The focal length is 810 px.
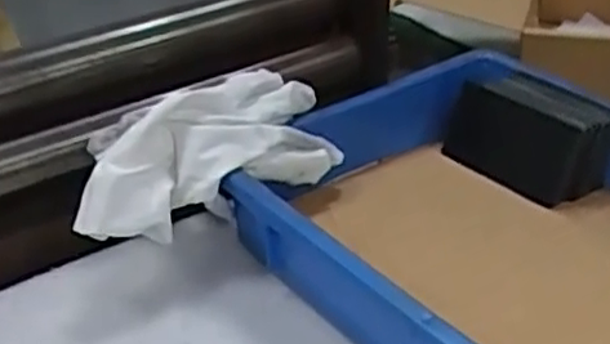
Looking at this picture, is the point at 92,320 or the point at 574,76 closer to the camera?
the point at 92,320

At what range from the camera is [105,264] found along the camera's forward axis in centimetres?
49.2

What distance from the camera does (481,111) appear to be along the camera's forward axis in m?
0.516

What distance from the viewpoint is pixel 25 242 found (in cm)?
48.1

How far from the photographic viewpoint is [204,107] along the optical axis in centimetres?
45.8

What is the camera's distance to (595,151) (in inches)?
19.14

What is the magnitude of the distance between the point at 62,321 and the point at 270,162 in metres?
0.147

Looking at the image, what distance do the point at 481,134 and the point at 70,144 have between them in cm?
25.6

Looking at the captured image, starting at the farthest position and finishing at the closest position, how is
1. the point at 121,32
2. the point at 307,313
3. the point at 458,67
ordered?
the point at 458,67 → the point at 121,32 → the point at 307,313

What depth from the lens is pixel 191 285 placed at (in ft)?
1.574

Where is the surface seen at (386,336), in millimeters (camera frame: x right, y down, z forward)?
(39, 80, 392)

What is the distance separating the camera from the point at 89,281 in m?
0.480

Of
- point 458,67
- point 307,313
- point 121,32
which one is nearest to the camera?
point 307,313

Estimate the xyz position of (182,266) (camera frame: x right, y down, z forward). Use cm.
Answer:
(-7.5, 5.7, 49.4)

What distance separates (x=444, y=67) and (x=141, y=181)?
22.1cm

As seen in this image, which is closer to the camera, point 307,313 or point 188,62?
point 307,313

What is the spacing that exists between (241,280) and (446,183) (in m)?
0.141

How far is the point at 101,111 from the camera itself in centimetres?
49.2

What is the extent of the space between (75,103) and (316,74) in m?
0.170

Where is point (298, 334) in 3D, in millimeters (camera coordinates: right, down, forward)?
(-3, 87, 434)

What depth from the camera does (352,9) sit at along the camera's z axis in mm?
551

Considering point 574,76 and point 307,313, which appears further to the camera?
point 574,76

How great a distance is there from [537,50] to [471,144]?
11.0cm
